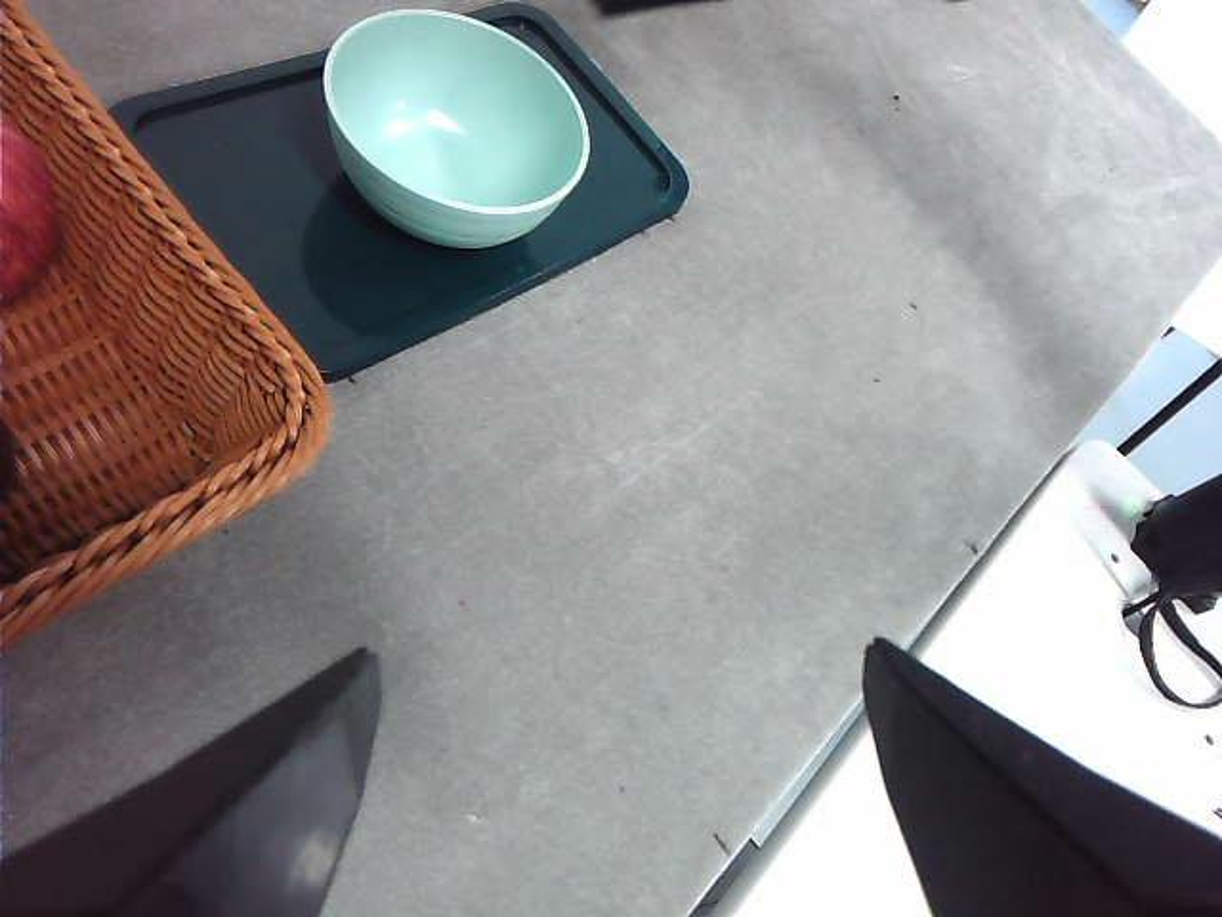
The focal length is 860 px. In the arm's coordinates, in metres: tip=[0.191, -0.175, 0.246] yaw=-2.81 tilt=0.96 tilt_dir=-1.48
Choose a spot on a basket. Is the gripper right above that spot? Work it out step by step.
Basket: at (134, 383)
Going straight down, the gripper lands at: (428, 874)
Error right in the image ≈ -0.134 m
Error up in the image ≈ 0.164 m
Image right, in the arm's axes = (cos(yaw), sin(yaw)) = (cos(-2.81), sin(-2.81)) = (-0.946, -0.326)
Image up, in the arm's axes = (-sin(yaw), cos(yaw)) = (0.326, -0.946)
Move = error right · image right + error up · image up = -0.134 · (-0.946, -0.326) + 0.164 · (0.326, -0.946) = (0.180, -0.111) m
New position = tip + move = (0.191, -0.175) + (0.180, -0.111) = (0.371, -0.286) m
Length of the move = √(0.180² + (-0.111)²) = 0.211 m
Lined up (within 0.02 m)? 0.211 ≥ 0.02, so no
